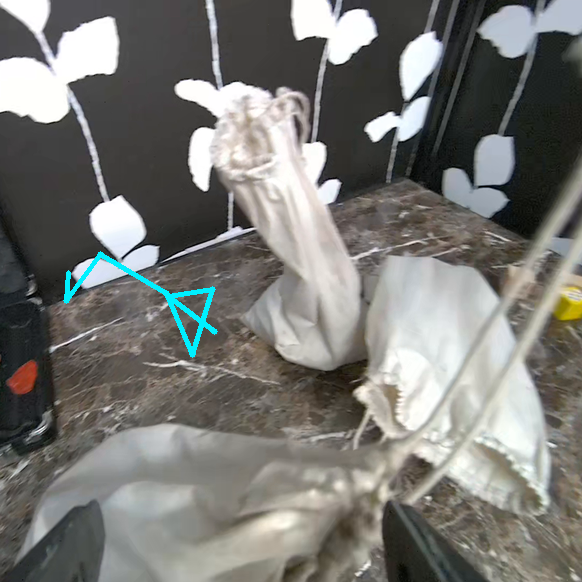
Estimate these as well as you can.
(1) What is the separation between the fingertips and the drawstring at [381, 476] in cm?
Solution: 4.7 cm
